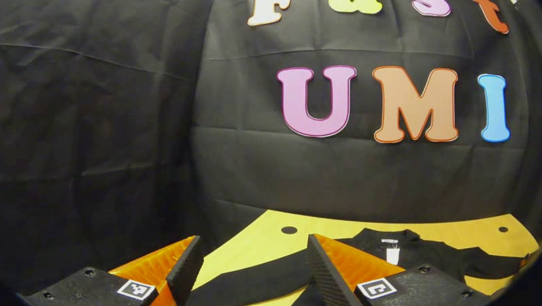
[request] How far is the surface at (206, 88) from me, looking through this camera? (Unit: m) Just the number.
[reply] 0.964
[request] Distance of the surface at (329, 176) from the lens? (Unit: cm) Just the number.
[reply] 78.6
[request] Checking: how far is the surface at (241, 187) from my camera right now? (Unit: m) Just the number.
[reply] 0.918
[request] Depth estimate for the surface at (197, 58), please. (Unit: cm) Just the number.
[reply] 93.9
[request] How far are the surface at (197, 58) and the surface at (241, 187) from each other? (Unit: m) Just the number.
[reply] 0.738
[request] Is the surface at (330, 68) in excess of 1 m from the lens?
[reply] No
